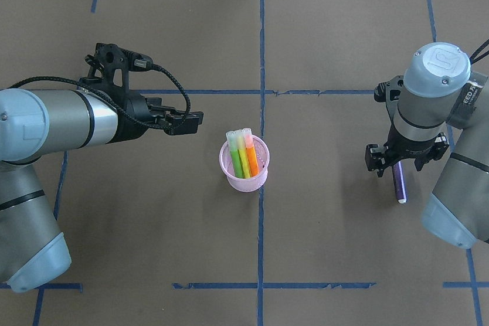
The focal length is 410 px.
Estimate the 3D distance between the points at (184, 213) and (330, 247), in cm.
29.1
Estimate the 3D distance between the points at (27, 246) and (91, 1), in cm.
68.0
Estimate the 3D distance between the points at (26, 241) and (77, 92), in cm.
19.0
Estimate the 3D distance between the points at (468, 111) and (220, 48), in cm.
57.5
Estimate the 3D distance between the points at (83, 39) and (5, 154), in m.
0.587
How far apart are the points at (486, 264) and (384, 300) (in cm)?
20.9
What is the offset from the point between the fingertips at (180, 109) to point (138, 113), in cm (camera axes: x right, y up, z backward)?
-2.7, -1.6, 14.2
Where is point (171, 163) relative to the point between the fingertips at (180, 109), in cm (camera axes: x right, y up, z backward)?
-4.5, -10.1, -12.2
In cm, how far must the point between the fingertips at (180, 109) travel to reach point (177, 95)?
17.7
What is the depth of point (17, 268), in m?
0.492
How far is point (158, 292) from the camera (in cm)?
75.0
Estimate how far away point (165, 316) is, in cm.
73.7
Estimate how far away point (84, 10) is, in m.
0.973
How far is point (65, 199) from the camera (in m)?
0.815
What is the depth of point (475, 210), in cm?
52.2
